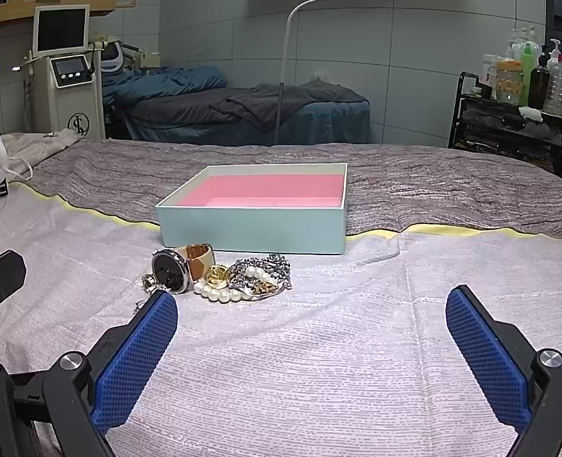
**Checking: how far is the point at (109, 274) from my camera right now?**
0.310 m

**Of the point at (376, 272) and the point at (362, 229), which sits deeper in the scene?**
The point at (362, 229)

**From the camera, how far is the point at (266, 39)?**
1.868 m

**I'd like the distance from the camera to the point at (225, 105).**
1.233 m

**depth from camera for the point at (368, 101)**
1.447 m

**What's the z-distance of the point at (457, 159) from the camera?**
0.562 m

